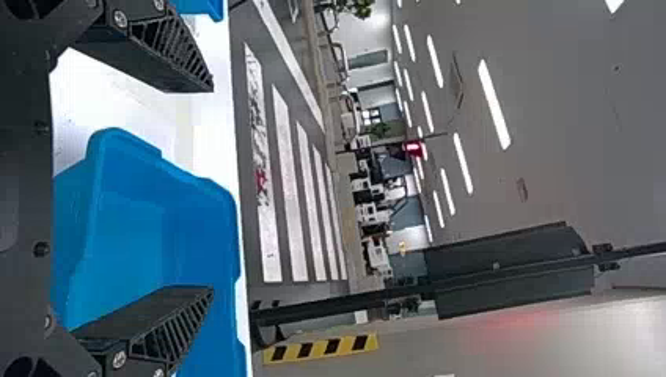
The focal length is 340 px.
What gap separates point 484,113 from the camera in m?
4.914

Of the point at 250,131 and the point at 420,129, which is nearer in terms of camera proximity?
the point at 250,131

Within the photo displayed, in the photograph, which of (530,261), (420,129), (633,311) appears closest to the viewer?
(530,261)

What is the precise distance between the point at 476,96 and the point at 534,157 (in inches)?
68.90

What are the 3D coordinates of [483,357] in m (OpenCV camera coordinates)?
(0.888, 1.048, 2.080)

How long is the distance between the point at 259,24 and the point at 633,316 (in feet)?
13.926

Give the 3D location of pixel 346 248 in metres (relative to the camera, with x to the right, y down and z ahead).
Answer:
(0.165, 1.280, 7.043)

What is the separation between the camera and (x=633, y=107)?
2.260 meters

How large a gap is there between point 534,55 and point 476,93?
5.792 feet

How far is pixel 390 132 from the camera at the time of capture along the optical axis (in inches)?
293.99

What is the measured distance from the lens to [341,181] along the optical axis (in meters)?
7.448

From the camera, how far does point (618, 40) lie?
229.0cm

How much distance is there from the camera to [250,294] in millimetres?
2351

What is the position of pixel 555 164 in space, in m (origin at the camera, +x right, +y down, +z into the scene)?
(2.133, -0.225, 3.332)

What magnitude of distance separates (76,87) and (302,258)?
11.631 feet

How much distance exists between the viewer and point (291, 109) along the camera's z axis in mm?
4629

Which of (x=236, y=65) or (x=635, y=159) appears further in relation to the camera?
(x=236, y=65)

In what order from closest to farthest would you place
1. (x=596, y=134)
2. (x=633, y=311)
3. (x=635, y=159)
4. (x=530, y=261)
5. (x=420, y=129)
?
(x=530, y=261), (x=633, y=311), (x=635, y=159), (x=596, y=134), (x=420, y=129)

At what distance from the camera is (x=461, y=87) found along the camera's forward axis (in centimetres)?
570.9

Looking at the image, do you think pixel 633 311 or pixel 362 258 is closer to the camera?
pixel 633 311

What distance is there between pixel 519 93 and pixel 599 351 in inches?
108.11

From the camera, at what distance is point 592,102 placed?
2629mm

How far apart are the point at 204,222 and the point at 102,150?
0.662 feet
